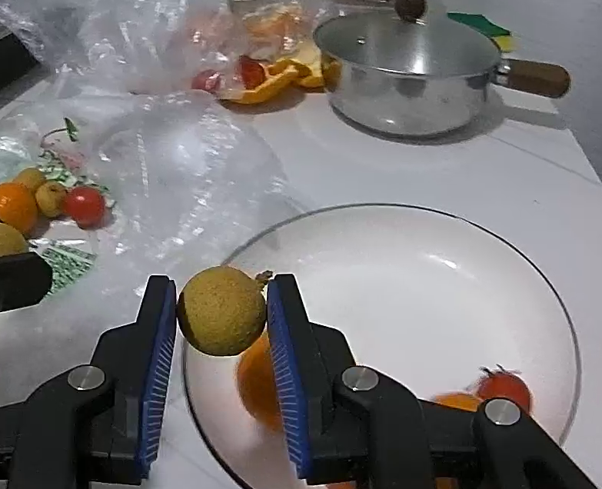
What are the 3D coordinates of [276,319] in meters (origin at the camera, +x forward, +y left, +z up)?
(0.108, 0.005, -0.017)

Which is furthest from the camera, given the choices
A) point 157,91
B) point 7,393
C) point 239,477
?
point 157,91

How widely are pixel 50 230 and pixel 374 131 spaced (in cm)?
26.8

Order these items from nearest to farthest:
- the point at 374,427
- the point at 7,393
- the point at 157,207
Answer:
1. the point at 374,427
2. the point at 7,393
3. the point at 157,207

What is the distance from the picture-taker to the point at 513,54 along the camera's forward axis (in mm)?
609

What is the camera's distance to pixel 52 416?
0.220ft

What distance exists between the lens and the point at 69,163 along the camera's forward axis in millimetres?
326

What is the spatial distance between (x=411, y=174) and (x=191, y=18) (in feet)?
0.758

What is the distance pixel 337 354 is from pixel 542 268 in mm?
226

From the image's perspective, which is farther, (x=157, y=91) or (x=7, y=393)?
(x=157, y=91)

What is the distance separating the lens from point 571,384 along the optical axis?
0.178 m

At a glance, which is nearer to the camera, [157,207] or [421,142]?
[157,207]

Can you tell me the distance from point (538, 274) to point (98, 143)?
296 millimetres

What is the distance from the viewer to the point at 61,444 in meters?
0.062

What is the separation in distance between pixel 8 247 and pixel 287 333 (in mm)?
110

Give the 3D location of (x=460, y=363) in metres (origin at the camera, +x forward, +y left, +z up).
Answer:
(0.218, -0.079, -0.059)

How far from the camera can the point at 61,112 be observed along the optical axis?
324 millimetres

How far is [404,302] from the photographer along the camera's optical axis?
0.811 feet

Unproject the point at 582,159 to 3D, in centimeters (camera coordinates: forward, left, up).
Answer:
(35.8, -24.9, 6.1)

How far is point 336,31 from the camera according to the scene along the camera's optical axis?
1.321ft

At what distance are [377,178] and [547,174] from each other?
0.472ft

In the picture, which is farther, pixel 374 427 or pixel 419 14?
pixel 419 14

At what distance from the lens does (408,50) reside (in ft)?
1.318
